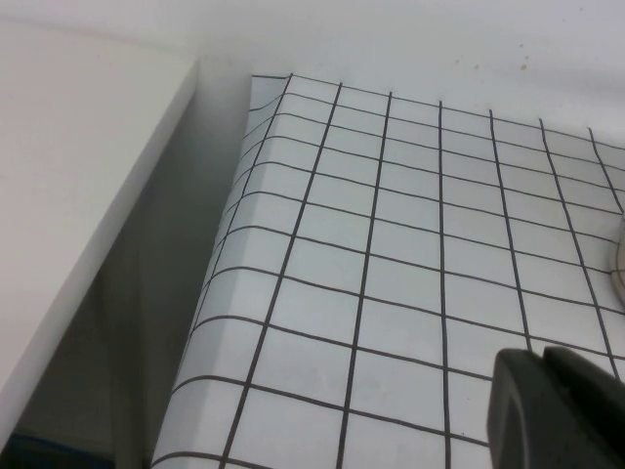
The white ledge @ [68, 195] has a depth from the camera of 14.8in.
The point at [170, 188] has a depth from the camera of 26.0in.
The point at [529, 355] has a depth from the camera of 4.2in.
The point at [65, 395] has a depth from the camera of 30.0in.
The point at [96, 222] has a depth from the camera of 14.2in.
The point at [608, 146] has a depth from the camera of 21.8in.
